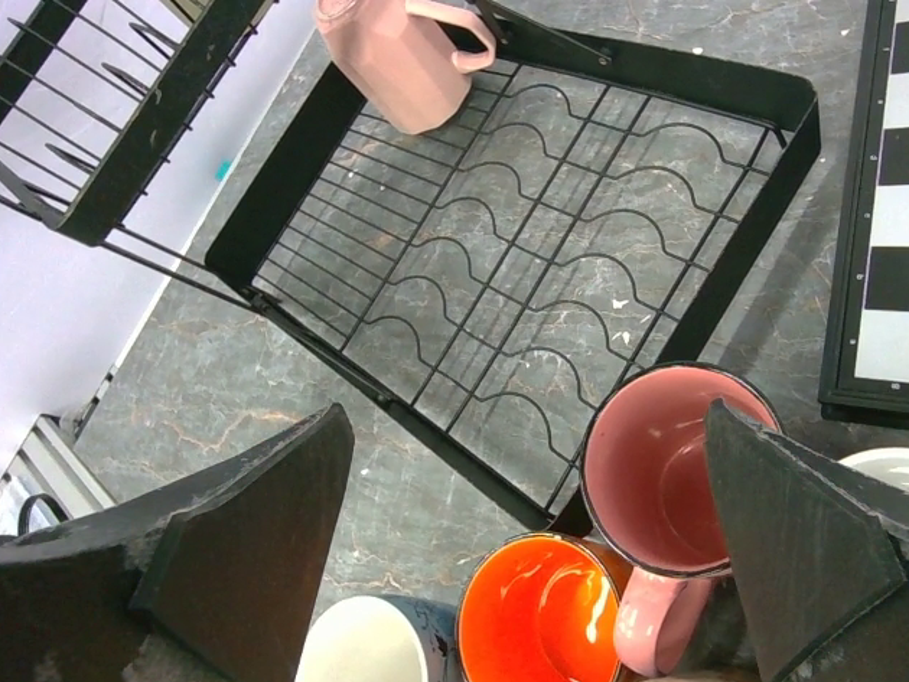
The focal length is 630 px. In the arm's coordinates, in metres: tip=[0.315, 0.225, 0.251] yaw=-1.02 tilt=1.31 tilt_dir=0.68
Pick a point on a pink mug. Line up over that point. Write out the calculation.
Pink mug: pixel (648, 493)
Going straight down, the gripper lands at: (692, 512)
Gap right in the image ≈ -0.013 m
Gap up in the image ≈ 0.006 m
Image right, in the arm's axes = (cos(yaw), sin(yaw)) = (cos(-1.02), sin(-1.02)) = (0.523, -0.852)
Image up, in the arm's axes = (-sin(yaw), cos(yaw)) = (0.852, 0.523)
Move = gap right * image right + gap up * image up = -0.013 * (0.523, -0.852) + 0.006 * (0.852, 0.523) = (-0.002, 0.014) m
Target = tip + move = (0.315, 0.225) + (-0.002, 0.014) = (0.313, 0.239) m
Length of the move = sqrt((-0.002)^2 + 0.014^2) = 0.014 m
Lined up before the move (within 0.02 m)? 0.014 < 0.02, so yes
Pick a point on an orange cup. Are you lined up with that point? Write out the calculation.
Orange cup: pixel (541, 599)
Going straight down, the gripper lands at: (692, 512)
Gap right in the image ≈ -0.090 m
Gap up in the image ≈ -0.039 m
Image right, in the arm's axes = (cos(yaw), sin(yaw)) = (cos(-1.02), sin(-1.02)) = (0.523, -0.852)
Image up, in the arm's axes = (-sin(yaw), cos(yaw)) = (0.852, 0.523)
Move = gap right * image right + gap up * image up = -0.090 * (0.523, -0.852) + (-0.039) * (0.852, 0.523) = (-0.080, 0.056) m
Target = tip + move = (0.315, 0.225) + (-0.080, 0.056) = (0.235, 0.281) m
Length of the move = sqrt((-0.080)^2 + 0.056^2) = 0.098 m
Lined up (within 0.02 m)? 0.098 >= 0.02, so no
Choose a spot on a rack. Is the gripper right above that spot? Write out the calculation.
Rack: pixel (502, 258)
Going straight down, the gripper lands at: (692, 512)
Gap right in the image ≈ -0.122 m
Gap up in the image ≈ 0.188 m
Image right, in the arm's axes = (cos(yaw), sin(yaw)) = (cos(-1.02), sin(-1.02)) = (0.523, -0.852)
Image up, in the arm's axes = (-sin(yaw), cos(yaw)) = (0.852, 0.523)
Move = gap right * image right + gap up * image up = -0.122 * (0.523, -0.852) + 0.188 * (0.852, 0.523) = (0.096, 0.202) m
Target = tip + move = (0.315, 0.225) + (0.096, 0.202) = (0.411, 0.427) m
Length of the move = sqrt(0.096^2 + 0.202^2) = 0.224 m
Lined up (within 0.02 m)? 0.224 >= 0.02, so no
